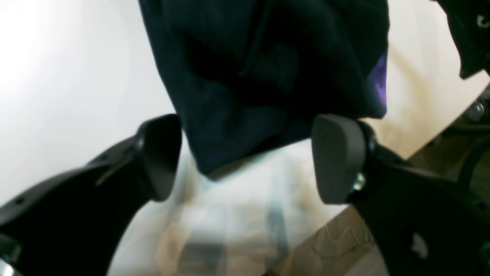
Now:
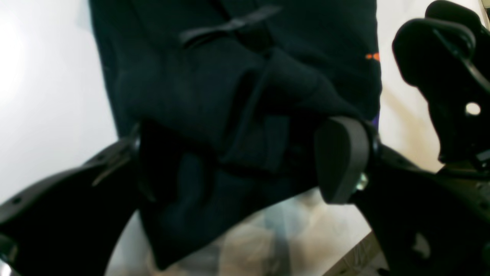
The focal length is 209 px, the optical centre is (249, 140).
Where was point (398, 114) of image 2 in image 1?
[404, 72]
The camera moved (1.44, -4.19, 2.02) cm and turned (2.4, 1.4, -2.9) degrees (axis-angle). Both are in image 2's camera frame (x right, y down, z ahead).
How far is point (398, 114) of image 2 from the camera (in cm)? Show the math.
In image 1: (404, 72)
Lens distortion: small
Without the rotation = (404, 72) rotated by (-2.4, -1.4, 2.9) degrees = (397, 90)
Shift in y = 90 - 114 = -24 px
Pixels from centre = 90 - 140 = -50 px
Depth = (focal length * move down - pixels from centre * move ahead) / shift = (209 * (-4.19) - (-50) * 2.02) / (-24) = (-875.71 - (-101)) / (-24) = -774.71 / (-24) = 32.3 cm
